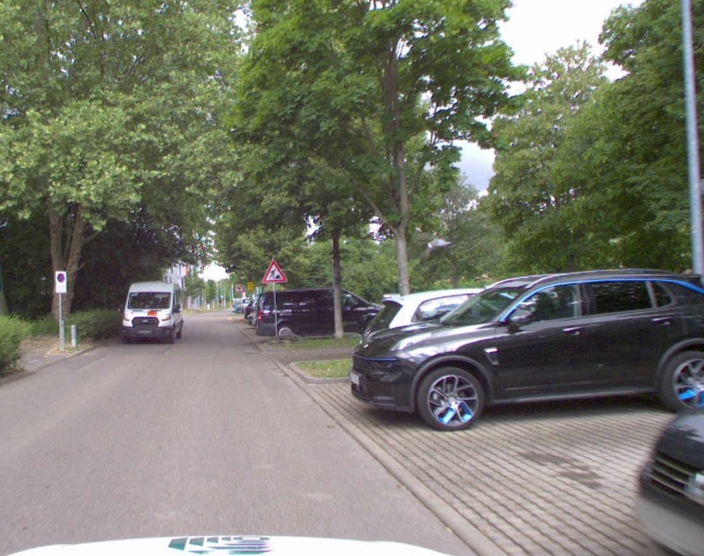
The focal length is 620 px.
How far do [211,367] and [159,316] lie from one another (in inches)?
365

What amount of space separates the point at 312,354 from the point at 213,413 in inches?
321

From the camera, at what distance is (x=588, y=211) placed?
27682mm

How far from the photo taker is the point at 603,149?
1088 inches

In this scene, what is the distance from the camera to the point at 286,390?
10.6 meters

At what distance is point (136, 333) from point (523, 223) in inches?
1127

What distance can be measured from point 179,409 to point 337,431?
2.63 metres

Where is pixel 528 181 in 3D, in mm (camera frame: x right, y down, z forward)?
(9955, -5707, 41254)

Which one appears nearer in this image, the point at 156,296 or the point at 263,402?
the point at 263,402

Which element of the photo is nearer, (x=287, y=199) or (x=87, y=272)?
(x=287, y=199)

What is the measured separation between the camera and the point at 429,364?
298 inches

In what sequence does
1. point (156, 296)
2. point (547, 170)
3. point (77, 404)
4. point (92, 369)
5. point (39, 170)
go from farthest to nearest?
point (547, 170) > point (156, 296) > point (39, 170) > point (92, 369) > point (77, 404)

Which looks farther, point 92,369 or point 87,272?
point 87,272

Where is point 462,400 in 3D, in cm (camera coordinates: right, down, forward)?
(113, 135, 730)

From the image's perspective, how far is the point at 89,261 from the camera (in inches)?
1127

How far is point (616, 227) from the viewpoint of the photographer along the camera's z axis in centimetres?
3364

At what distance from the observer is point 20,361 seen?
1190 centimetres

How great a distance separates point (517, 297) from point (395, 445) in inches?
94.0

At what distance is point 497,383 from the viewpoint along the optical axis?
24.2 ft

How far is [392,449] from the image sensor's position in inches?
254

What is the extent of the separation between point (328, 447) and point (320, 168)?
12.4m

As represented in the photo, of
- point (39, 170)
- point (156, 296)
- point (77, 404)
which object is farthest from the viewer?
point (156, 296)

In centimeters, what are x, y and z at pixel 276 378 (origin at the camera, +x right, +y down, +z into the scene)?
(-159, 198, 1241)
